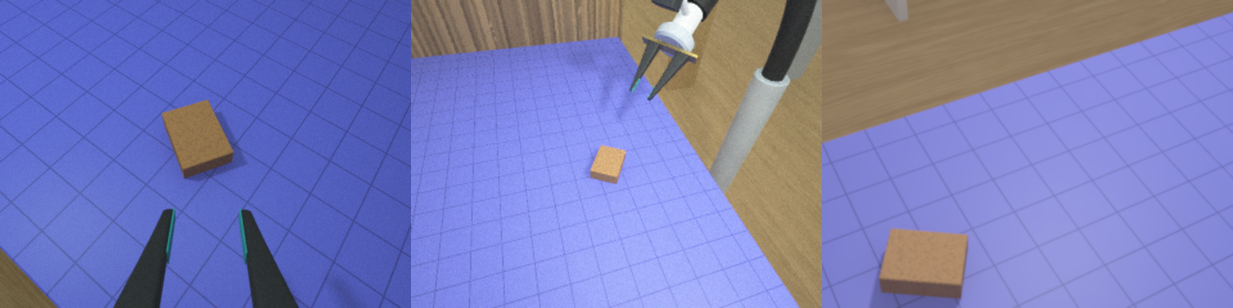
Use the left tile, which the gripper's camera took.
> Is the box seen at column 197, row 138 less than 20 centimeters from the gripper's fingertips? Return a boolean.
True
